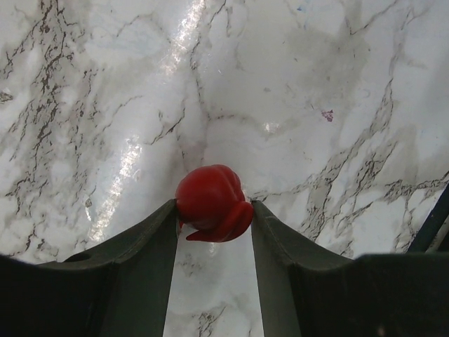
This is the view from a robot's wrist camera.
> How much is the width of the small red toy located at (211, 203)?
3.2 centimetres
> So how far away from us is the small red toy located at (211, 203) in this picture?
12.3 centimetres
